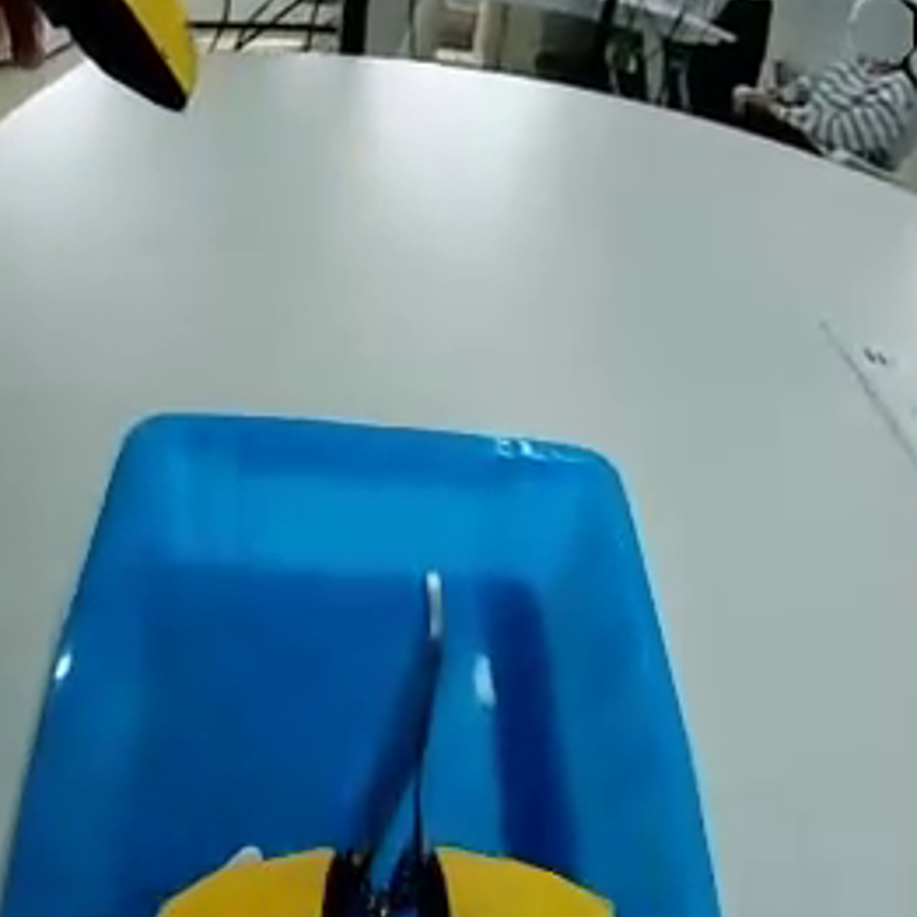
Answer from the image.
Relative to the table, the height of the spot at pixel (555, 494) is 0.041 m.
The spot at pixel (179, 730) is 0.000 m above the table.
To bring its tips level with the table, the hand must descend 0.038 m.
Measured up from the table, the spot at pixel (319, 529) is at 0.023 m.
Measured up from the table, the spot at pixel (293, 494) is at 0.034 m.
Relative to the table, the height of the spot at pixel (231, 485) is 0.037 m.
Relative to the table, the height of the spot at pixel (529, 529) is 0.028 m.
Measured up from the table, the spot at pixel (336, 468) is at 0.043 m.
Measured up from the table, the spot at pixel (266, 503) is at 0.031 m.
